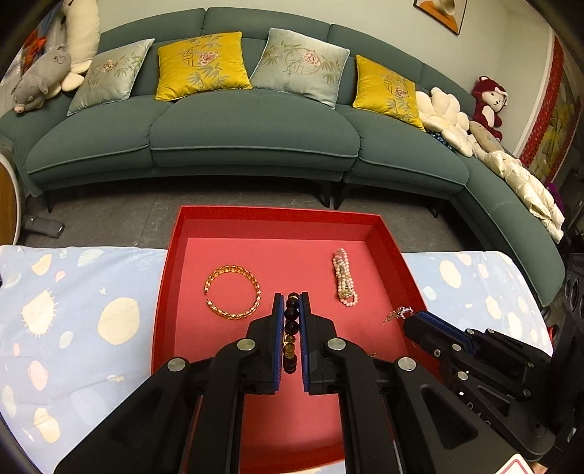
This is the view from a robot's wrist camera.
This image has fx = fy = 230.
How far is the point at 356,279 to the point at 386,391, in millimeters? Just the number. 205
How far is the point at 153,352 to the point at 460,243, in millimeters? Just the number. 1433
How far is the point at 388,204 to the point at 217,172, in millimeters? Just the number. 872
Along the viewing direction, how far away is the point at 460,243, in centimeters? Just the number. 106.3
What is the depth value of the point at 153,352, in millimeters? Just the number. 120
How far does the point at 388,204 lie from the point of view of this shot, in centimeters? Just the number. 112.4
